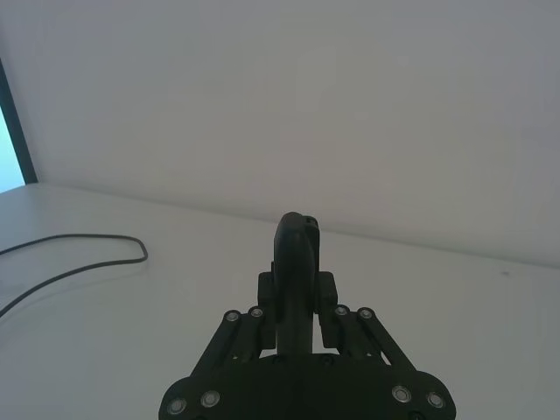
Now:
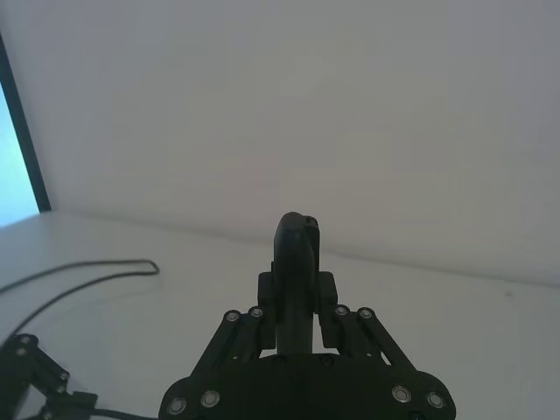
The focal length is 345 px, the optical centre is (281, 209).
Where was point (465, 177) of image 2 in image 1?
[470, 154]
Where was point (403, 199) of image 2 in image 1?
[404, 177]
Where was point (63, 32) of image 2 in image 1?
out of view
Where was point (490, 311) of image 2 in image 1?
[490, 293]
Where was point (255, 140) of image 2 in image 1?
[251, 112]
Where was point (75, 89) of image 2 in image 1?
[61, 54]
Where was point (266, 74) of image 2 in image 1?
[264, 41]
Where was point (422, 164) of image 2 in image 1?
[425, 141]
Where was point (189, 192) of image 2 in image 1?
[181, 167]
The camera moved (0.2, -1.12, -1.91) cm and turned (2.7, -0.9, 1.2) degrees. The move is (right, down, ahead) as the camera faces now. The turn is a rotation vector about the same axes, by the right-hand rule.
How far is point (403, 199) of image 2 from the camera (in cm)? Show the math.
In image 1: (404, 177)
Lens distortion: small
With the camera's turn undone = (404, 177) rotated by (-2.7, 0.9, -1.2) degrees = (409, 191)
Parallax in y = 191 - 199 = -8 px, too small to triangulate
Depth by eye ≈ 50.1 cm
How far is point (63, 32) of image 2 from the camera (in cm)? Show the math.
In image 1: out of view, so can't triangulate
Depth by eye ≈ 55.3 cm
